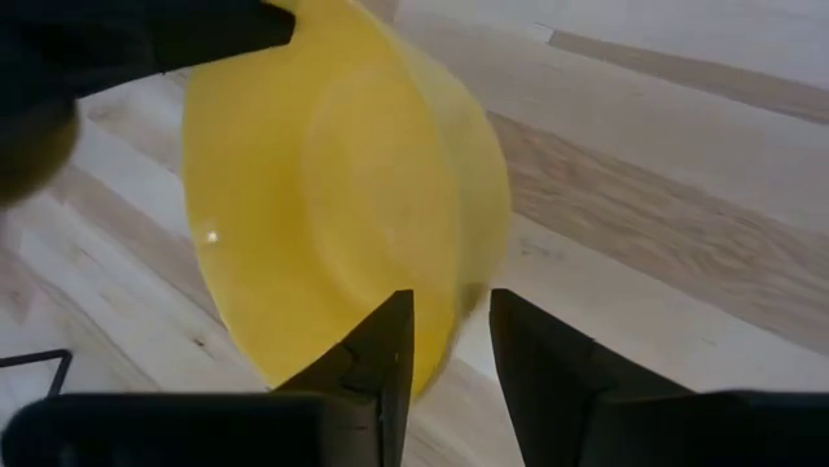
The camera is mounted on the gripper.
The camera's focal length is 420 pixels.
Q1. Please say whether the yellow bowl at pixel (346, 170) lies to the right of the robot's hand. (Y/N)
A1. N

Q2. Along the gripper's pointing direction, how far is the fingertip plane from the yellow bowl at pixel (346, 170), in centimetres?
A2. 5.9

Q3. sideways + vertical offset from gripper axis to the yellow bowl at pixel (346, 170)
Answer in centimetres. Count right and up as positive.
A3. -3.7, 2.6

